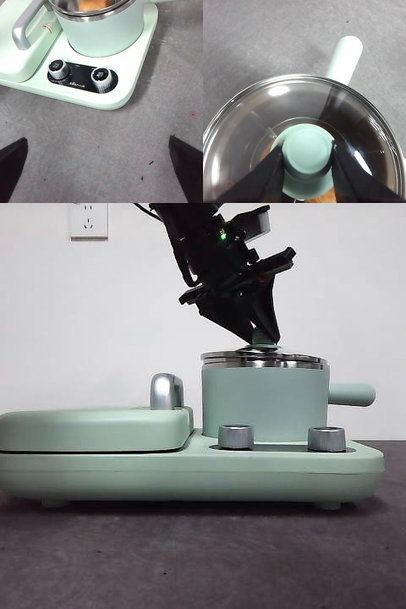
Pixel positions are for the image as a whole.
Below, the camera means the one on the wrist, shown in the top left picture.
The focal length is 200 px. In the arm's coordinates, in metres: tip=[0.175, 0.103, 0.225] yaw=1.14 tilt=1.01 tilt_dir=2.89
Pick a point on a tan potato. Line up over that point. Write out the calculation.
Tan potato: at (95, 0)
Going straight down, the gripper lands at: (138, 198)
Gap right in the picture ≈ -0.021 m
Gap up in the picture ≈ 0.264 m
Picture right, in the arm's axes = (cos(yaw), sin(yaw)) = (cos(1.14), sin(1.14)) = (0.418, 0.909)
Picture up, in the arm's axes = (-sin(yaw), cos(yaw)) = (-0.909, 0.418)
Move = gap right × picture right + gap up × picture up = -0.021 × (0.418, 0.909) + 0.264 × (-0.909, 0.418) = (-0.249, 0.091) m
Target = tip + move = (0.175, 0.103) + (-0.249, 0.091) = (-0.074, 0.194) m
Length of the move = √((-0.249)² + 0.091²) = 0.265 m
Lined up before moving (within 0.02 m)? 0.265 ≥ 0.02, so no
